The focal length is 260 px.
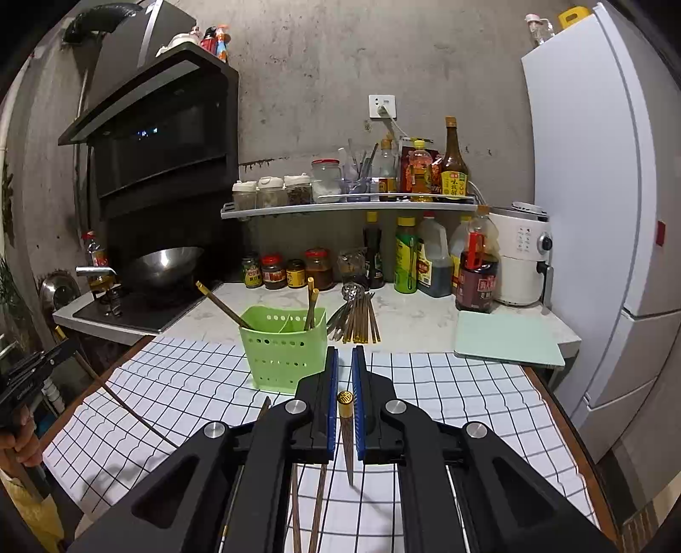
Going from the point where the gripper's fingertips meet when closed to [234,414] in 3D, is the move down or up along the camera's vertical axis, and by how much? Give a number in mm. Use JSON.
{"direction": "down", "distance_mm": 169}

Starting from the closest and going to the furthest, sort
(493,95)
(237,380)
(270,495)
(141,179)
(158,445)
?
(270,495) < (158,445) < (237,380) < (493,95) < (141,179)

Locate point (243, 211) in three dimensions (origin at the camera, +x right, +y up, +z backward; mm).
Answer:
(-308, 242, -742)

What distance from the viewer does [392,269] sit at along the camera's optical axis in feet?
2.862

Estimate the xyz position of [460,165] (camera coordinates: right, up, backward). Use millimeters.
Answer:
(334, 357, -639)

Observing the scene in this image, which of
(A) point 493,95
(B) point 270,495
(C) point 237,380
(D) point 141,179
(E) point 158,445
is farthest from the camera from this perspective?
(D) point 141,179

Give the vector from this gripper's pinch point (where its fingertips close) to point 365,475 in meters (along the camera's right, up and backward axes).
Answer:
(0.027, -0.199, -0.143)

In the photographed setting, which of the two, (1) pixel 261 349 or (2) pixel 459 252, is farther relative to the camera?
(2) pixel 459 252

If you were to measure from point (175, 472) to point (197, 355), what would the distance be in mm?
571

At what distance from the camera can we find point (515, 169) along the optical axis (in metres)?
0.706

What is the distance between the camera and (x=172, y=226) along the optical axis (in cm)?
88.5

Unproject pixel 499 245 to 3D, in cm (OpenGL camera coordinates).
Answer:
(41.2, 11.9, -60.2)

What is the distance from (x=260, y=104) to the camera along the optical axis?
72.0 centimetres

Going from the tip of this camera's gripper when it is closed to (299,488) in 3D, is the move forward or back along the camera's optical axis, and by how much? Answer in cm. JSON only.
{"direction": "forward", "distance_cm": 12.5}

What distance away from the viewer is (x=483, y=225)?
598mm

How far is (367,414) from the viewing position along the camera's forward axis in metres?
0.076

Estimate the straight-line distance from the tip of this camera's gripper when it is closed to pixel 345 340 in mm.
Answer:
460

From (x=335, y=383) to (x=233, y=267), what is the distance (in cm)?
95.9

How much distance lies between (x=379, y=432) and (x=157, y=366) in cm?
60.2

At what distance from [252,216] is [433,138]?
0.633 m

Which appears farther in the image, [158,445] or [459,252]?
[459,252]

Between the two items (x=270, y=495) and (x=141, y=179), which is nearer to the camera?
(x=270, y=495)

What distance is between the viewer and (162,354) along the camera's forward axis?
0.515 m

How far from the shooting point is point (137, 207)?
85.6cm

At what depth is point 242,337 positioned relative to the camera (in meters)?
0.398

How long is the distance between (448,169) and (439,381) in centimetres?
57.1

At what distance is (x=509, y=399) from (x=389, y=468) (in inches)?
9.69
